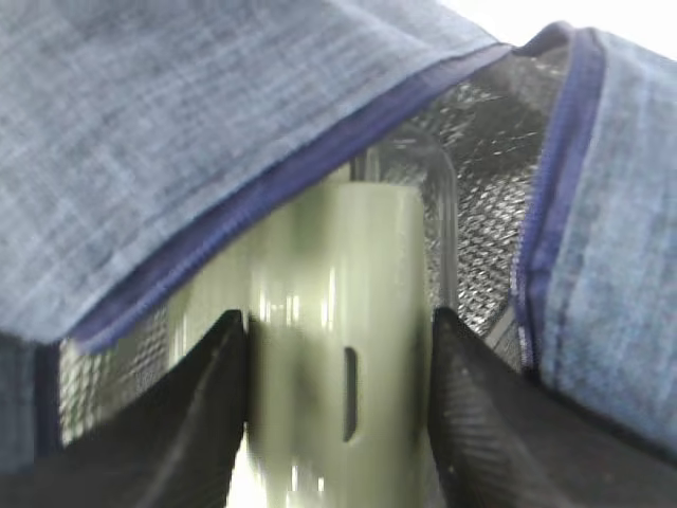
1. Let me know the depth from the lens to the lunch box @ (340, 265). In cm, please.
About 8.9 cm.
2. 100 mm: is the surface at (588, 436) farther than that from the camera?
No.
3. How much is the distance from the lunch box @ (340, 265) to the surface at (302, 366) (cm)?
About 1.9 cm.
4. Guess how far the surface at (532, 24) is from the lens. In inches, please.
About 11.8 in.
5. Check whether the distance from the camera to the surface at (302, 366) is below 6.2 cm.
No.
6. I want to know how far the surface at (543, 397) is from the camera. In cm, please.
About 8.1 cm.
